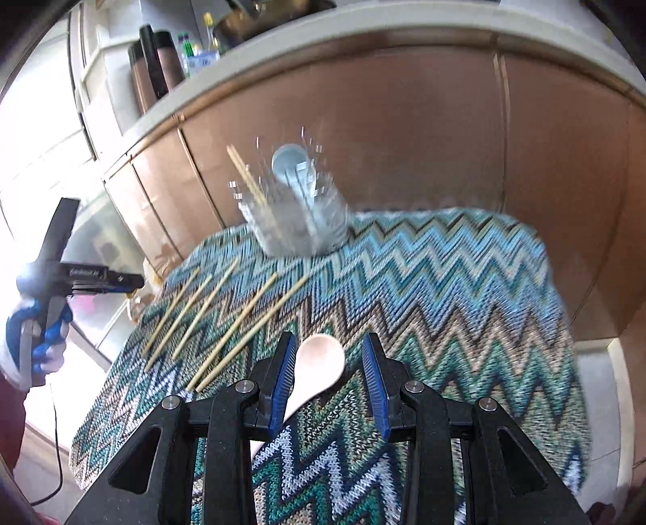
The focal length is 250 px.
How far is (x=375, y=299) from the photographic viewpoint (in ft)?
0.868

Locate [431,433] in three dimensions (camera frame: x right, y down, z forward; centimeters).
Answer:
(2.9, 4.4, 5.5)

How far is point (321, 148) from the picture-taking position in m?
0.354

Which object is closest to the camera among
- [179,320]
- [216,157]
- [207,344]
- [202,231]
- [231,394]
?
[231,394]

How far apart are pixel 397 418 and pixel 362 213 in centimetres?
37.3

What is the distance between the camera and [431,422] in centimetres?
5.9

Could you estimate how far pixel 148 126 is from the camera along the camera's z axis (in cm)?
37.9

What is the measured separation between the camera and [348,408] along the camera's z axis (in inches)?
7.25

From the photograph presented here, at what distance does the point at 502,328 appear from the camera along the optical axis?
18.8cm

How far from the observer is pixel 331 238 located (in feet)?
1.103

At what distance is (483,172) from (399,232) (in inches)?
6.51

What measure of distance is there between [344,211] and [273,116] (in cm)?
19.8

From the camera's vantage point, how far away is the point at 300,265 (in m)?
0.345

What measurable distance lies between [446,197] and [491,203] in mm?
78

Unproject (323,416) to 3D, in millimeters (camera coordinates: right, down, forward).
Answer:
(-4, 117, 183)

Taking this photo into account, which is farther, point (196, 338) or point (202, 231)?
point (202, 231)

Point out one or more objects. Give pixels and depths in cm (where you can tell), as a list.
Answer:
- chopsticks [237,324]: 28.5 cm
- counter [363,32]
- white spoon [318,368]: 20.4 cm
